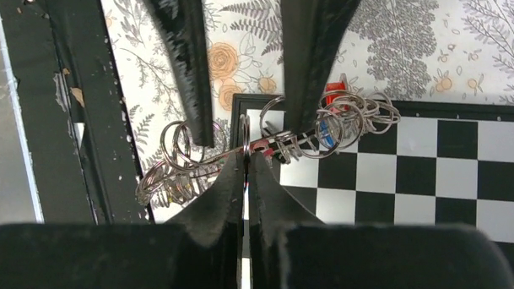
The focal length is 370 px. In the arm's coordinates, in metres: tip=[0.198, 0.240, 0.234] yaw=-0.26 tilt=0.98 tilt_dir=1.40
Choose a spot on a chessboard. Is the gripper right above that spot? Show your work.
Chessboard: at (475, 165)
Spot straight below the gripper: (280, 154)
Offset right in the picture ~ 0.178 m
Offset up in the picture ~ -0.011 m
Picture right, in the arm's axes = (cos(yaw), sin(yaw)) = (cos(-0.26), sin(-0.26)) = (0.966, -0.257)
Picture up, in the arm's axes = (-sin(yaw), cos(yaw)) = (0.257, 0.966)
Move = offset right * picture right + offset up * picture up = 0.178 * (0.966, -0.257) + (-0.011) * (0.257, 0.966) = (0.169, -0.056) m
Goal = tip + move = (0.198, 0.240) + (0.169, -0.056) = (0.367, 0.184) m
Distance to move = sqrt(0.169**2 + (-0.056)**2) = 0.178 m
Lined up (within 0.02 m)? 0.178 >= 0.02, so no
